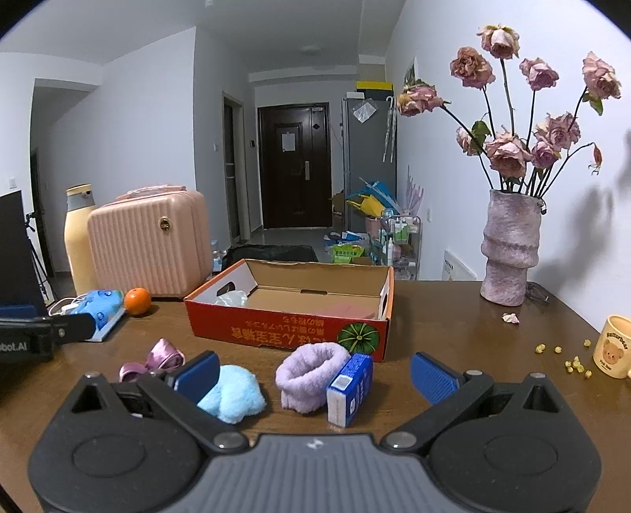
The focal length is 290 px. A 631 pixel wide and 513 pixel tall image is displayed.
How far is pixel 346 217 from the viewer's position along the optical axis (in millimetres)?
3094

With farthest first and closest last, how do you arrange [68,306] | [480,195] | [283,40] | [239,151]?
[239,151] > [283,40] > [480,195] > [68,306]

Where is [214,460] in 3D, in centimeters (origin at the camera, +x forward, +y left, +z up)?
(4.8, 2.0, -3.5)

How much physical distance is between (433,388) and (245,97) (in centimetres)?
477.9

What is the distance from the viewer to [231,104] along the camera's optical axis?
3331 mm

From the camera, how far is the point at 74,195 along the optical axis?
55.6 cm

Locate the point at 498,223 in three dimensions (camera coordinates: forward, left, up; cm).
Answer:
(49.9, -36.5, 12.3)

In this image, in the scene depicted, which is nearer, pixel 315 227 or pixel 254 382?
pixel 254 382

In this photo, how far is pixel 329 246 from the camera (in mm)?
3238

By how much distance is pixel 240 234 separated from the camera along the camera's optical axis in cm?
412.7

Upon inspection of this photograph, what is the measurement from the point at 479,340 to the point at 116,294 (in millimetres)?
713

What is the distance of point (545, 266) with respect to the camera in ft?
2.042

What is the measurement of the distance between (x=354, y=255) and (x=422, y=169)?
1.098 meters

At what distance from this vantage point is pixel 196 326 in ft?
1.531

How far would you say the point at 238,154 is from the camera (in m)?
3.823

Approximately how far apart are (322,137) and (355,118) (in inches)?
72.62

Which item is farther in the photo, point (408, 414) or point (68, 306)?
point (68, 306)

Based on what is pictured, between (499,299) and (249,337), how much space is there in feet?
1.664

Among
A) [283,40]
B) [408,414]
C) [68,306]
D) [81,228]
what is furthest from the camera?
[283,40]

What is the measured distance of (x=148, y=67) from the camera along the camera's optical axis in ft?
6.769

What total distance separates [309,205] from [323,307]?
444.2 centimetres

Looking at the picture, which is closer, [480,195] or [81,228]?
[81,228]

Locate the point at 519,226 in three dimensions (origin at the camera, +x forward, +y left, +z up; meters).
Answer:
(0.463, -0.396, 0.114)
